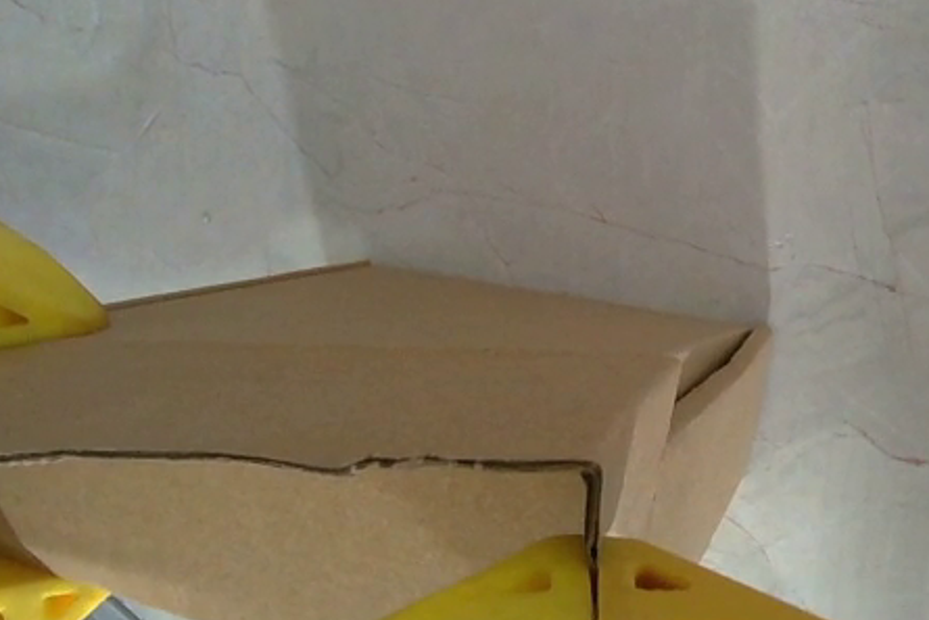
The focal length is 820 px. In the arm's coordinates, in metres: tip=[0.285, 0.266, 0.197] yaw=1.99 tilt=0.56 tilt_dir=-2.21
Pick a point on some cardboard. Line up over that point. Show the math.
Cardboard: at (176, 495)
Going straight down, the gripper lands at: (752, 402)
Offset right in the picture ≈ -0.087 m
Offset up in the picture ≈ -0.002 m
Picture right, in the arm's axes = (cos(yaw), sin(yaw)) = (cos(1.99), sin(1.99)) = (-0.407, 0.913)
Picture up, in the arm's axes = (-sin(yaw), cos(yaw)) = (-0.913, -0.407)
Move = offset right × picture right + offset up × picture up = -0.087 × (-0.407, 0.913) + (-0.002) × (-0.913, -0.407) = (0.037, -0.079) m
Target = tip + move = (0.285, 0.266) + (0.037, -0.079) = (0.322, 0.187) m
Distance to move = √(0.037² + (-0.079)²) = 0.087 m
Lined up before moving (within 0.02 m)? 0.087 ≥ 0.02, so no
